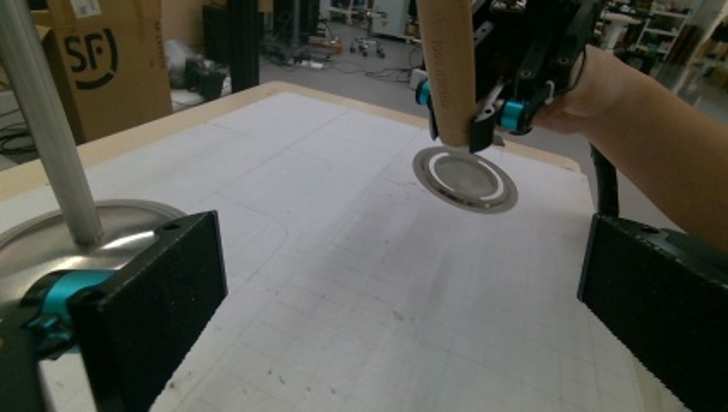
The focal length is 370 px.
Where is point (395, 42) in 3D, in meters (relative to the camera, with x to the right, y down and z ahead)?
(0.360, -1.879, 4.255)

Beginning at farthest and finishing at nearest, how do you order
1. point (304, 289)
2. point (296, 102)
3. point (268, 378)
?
point (296, 102), point (304, 289), point (268, 378)

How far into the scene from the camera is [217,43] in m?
2.794

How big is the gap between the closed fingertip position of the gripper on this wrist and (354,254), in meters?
0.209

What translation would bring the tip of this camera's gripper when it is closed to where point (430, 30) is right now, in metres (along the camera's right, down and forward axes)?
(0.019, -0.083, 0.046)

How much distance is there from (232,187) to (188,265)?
319 millimetres

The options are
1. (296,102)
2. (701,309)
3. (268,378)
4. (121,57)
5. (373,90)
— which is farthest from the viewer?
(373,90)

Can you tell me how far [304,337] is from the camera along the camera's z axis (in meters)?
0.245

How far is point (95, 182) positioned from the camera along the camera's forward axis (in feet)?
1.166

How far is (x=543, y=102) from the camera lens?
0.685 feet

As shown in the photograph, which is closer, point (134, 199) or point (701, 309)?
point (701, 309)

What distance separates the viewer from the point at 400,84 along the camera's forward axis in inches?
121.99

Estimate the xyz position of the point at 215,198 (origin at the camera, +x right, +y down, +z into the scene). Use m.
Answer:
(-0.144, -0.008, 0.361)

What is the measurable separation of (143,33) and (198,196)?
5.274 feet

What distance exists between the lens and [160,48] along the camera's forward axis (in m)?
1.680

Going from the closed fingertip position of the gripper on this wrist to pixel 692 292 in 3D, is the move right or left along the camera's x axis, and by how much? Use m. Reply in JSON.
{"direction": "right", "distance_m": 0.046}

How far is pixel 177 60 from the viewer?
7.134ft

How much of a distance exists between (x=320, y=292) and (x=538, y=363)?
0.159 metres

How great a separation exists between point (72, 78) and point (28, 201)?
4.386 ft

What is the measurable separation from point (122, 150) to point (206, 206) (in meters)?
0.156

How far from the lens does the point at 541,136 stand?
8.200ft

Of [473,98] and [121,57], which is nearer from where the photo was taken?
[473,98]

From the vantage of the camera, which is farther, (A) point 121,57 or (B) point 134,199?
(A) point 121,57

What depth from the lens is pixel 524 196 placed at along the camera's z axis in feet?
1.487

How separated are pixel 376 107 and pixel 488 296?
48.5 centimetres

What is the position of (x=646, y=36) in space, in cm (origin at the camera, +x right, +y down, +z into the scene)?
(288.9, -173.4, 378.5)

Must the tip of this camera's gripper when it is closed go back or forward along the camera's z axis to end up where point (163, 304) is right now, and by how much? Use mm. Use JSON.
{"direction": "back", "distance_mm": 45}
